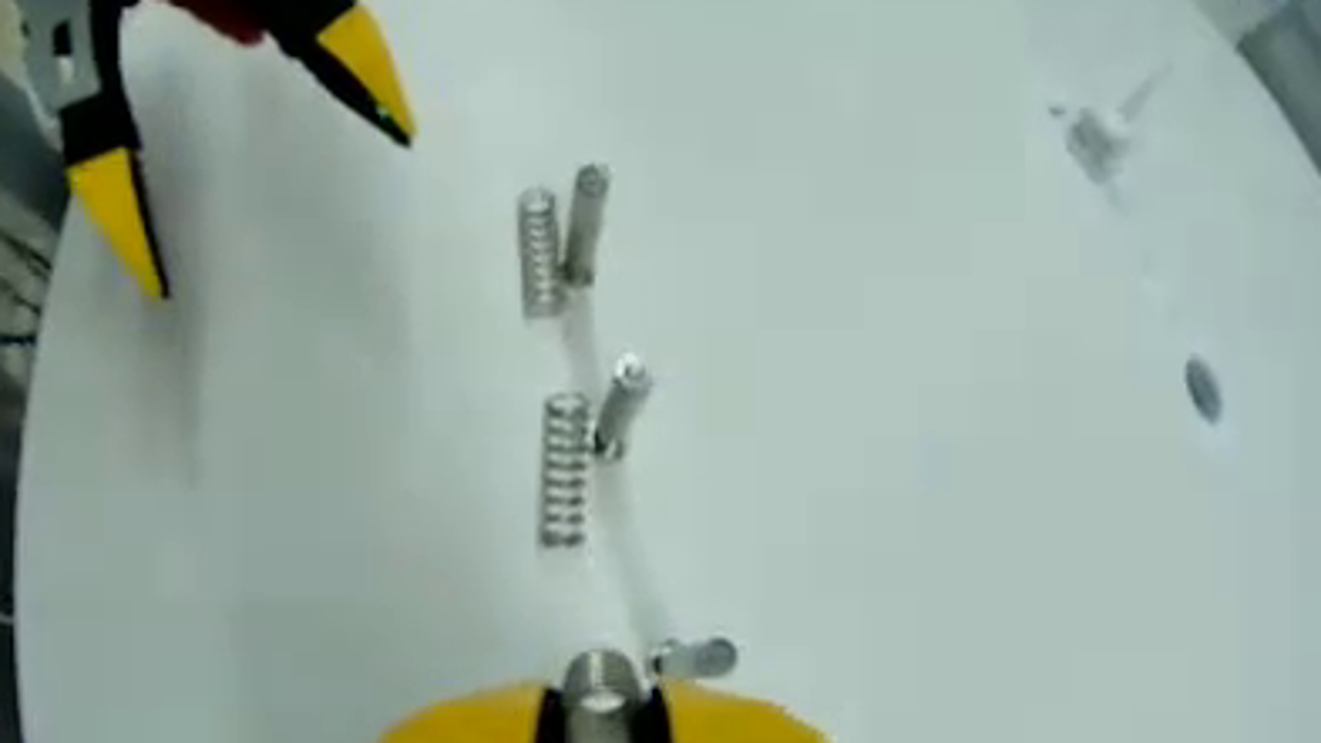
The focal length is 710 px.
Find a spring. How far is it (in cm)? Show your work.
Pixel: (563, 505)
Edge pixels: (561, 547), (568, 396)
Apparent span = √((568 − 561)² + (547 − 396)²) = 151 px
True span ≈ 5.4 cm
Distance from the camera = focal length × true span ÷ apparent span = 710 × 5.4 ÷ 151 = 25.4 cm
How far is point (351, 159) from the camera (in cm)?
29.5
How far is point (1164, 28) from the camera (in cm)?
53.8
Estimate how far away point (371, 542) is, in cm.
22.4
